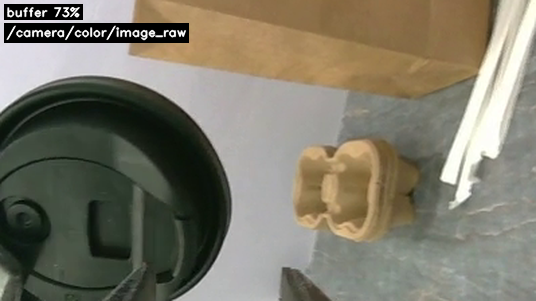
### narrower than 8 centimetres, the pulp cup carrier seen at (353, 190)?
No

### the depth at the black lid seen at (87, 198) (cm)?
16.4

